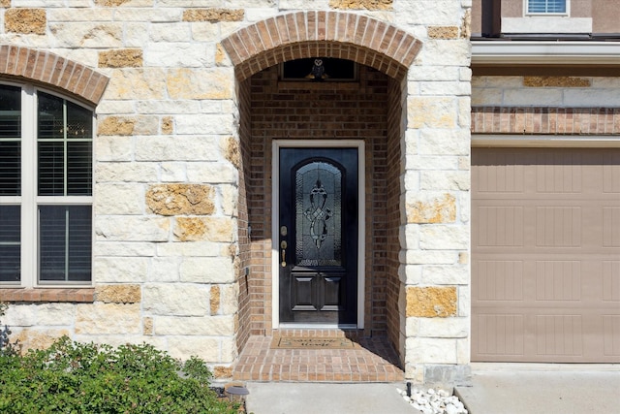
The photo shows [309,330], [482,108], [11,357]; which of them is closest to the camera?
[11,357]

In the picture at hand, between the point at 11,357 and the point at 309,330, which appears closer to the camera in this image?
the point at 11,357

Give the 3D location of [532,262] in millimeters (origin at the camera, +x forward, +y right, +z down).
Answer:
(4852, 2209, 549)

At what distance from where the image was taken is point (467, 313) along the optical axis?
4332 millimetres

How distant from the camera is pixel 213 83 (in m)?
4.36

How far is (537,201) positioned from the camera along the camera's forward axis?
4848 mm

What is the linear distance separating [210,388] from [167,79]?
108 inches

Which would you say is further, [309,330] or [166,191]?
[309,330]

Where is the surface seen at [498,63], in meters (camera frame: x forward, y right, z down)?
(4.61, 1.78, -1.35)

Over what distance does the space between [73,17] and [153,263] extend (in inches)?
90.9

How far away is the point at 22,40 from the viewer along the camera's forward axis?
4.38 metres

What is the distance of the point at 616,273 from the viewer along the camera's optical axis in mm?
4848

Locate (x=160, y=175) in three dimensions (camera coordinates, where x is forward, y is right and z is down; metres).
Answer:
(4.36, -1.34, -0.28)

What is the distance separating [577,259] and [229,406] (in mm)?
3608

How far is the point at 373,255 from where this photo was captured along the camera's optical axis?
574 cm

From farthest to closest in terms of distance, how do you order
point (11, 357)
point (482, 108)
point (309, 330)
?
point (309, 330) → point (482, 108) → point (11, 357)

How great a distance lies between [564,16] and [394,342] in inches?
142

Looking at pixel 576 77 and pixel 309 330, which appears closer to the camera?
pixel 576 77

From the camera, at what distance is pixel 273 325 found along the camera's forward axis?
227 inches

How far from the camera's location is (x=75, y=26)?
4.37 meters

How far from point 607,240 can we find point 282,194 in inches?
137

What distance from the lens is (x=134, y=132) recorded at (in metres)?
4.38

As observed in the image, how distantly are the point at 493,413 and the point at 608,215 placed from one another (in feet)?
7.83
